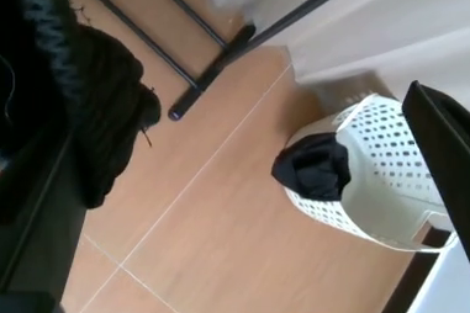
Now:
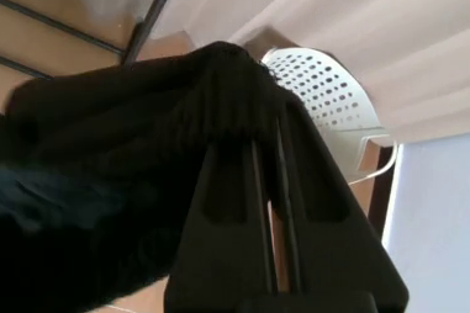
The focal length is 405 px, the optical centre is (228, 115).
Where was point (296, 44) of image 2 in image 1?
[395, 97]
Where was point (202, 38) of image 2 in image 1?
[303, 59]
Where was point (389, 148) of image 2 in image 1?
[444, 231]
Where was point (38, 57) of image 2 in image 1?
[151, 24]
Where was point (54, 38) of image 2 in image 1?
[170, 13]
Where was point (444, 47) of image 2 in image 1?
out of view
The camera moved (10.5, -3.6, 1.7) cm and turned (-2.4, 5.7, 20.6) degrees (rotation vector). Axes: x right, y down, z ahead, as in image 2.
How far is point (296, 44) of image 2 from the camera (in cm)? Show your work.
In image 1: (395, 97)
Lens distortion: small
With the camera's turn undone = (395, 97) rotated by (2.4, -5.7, -20.6) degrees = (332, 32)
Shift in x = 332 - 296 = 36 px
Pixels from centre = 332 - 228 = 104 px
Depth = (focal length · move right - pixels from centre · move ahead) / shift = (405 · 10.5 - 104 · 1.7) / 36 = (4252.5 - 176.8) / 36 = 4075.7 / 36 = 113.2 cm
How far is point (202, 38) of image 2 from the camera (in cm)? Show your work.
In image 1: (303, 59)
Lens distortion: small
With the camera's turn undone = (303, 59) rotated by (2.4, -5.7, -20.6) degrees = (236, 27)
Shift in x = 236 - 202 = 34 px
Pixels from centre = 236 - 228 = 8 px
Depth = (focal length · move right - pixels from centre · move ahead) / shift = (405 · 10.5 - 8 · 1.7) / 34 = (4252.5 - 13.6) / 34 = 4238.9 / 34 = 124.7 cm
